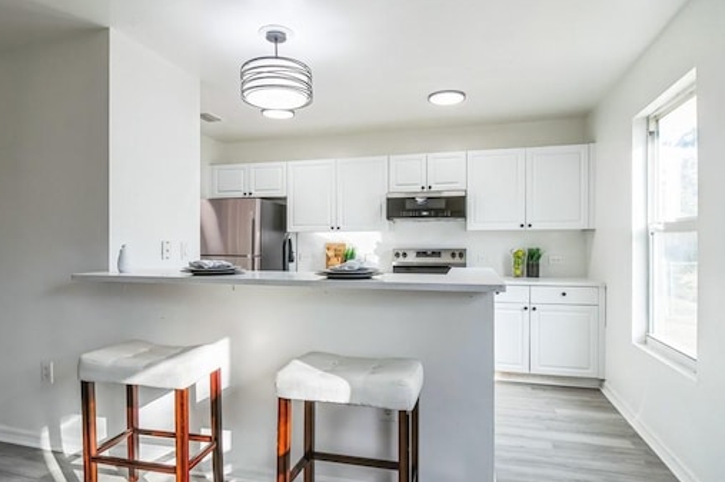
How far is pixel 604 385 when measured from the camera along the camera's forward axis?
12.7 ft

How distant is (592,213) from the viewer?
4.16 metres

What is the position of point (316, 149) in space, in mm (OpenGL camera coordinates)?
(-513, 1017, -5224)

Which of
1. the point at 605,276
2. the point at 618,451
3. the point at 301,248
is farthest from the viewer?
the point at 301,248

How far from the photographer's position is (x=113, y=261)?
2.57 meters

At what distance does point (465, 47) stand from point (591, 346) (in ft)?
8.49

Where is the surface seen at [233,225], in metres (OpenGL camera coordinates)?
(-1.21, 0.15, -4.41)

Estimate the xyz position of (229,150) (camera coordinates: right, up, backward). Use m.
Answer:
(-1.56, 1.05, -5.47)

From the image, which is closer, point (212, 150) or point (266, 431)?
point (266, 431)

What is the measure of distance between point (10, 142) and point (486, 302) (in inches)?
114

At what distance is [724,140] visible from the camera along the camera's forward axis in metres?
2.02

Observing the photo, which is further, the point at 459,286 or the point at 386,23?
the point at 386,23

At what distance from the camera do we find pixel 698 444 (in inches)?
88.0

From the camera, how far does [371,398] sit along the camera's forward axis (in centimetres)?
171

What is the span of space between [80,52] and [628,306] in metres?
3.81

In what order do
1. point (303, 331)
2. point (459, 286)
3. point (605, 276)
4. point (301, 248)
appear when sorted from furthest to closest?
1. point (301, 248)
2. point (605, 276)
3. point (303, 331)
4. point (459, 286)

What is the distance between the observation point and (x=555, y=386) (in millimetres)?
3988

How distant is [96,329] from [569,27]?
3.09 metres

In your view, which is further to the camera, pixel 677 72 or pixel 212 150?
pixel 212 150

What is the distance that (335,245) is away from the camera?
5073 mm

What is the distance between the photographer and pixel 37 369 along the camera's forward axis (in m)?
2.71

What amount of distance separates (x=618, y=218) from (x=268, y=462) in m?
2.90

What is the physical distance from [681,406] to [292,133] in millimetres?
4089
